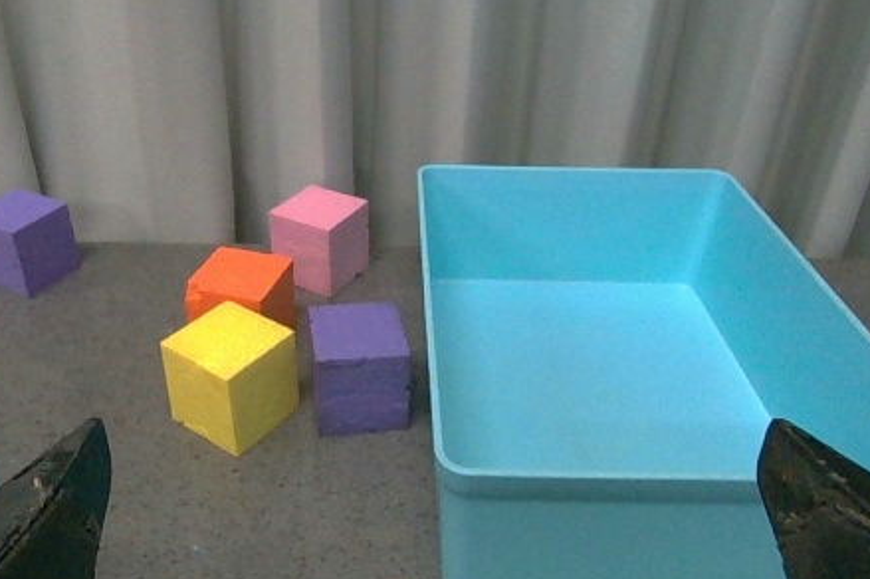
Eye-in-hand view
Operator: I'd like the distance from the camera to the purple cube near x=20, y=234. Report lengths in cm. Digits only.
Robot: 62.3
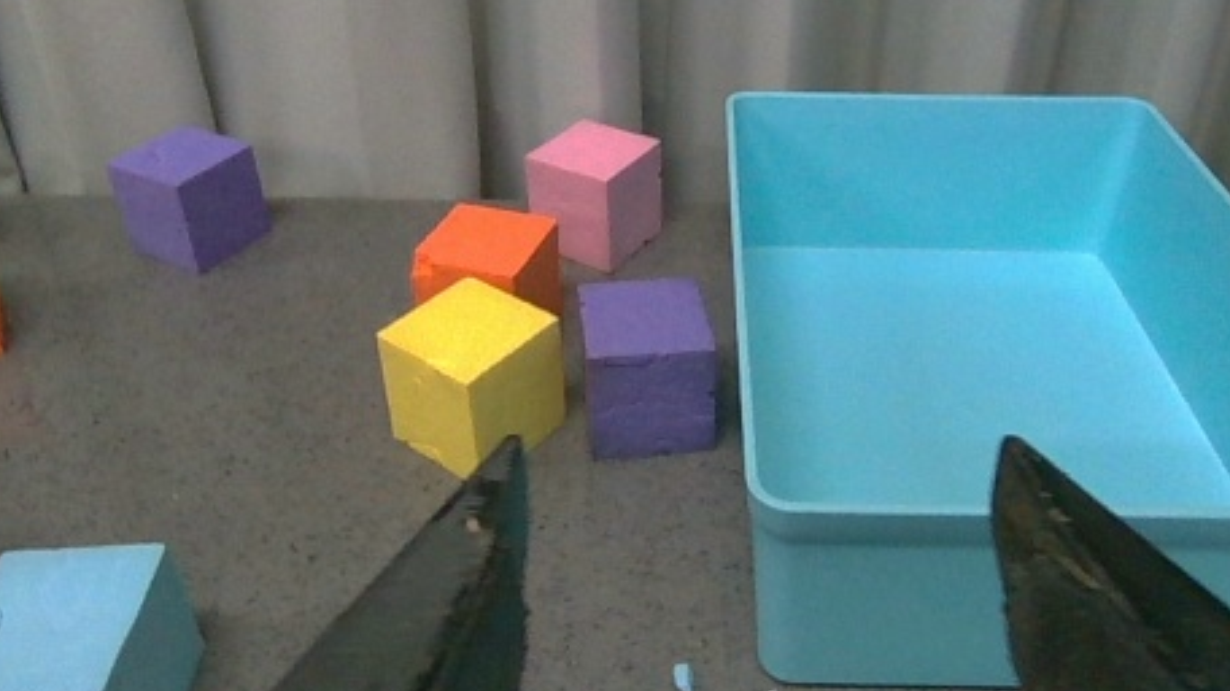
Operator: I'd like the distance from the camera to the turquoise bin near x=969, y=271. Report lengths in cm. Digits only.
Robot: 63.9
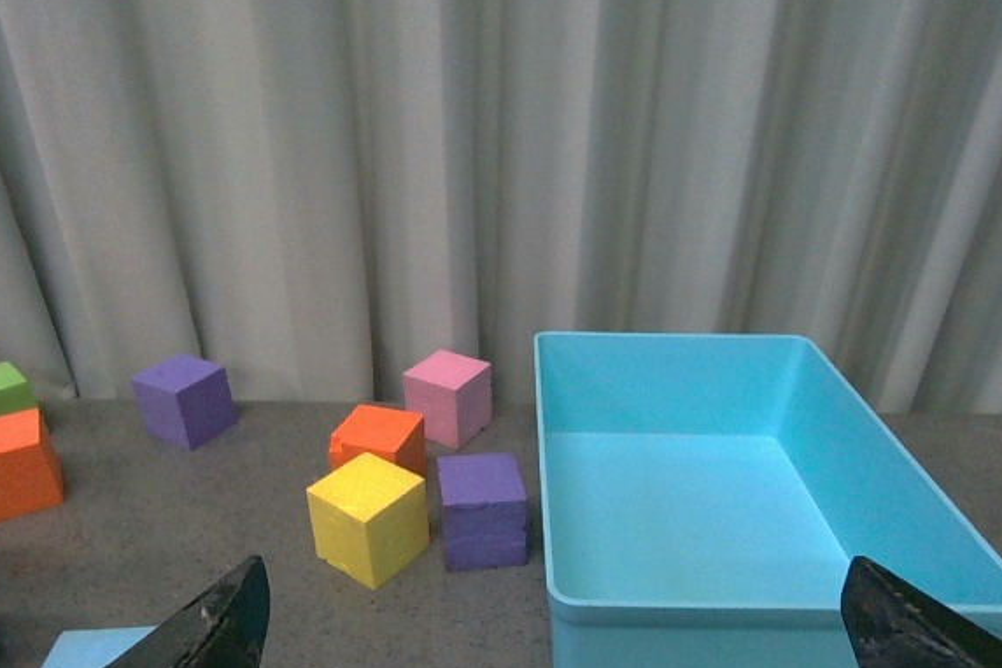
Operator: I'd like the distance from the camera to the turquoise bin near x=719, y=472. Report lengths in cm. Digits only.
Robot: 60.5
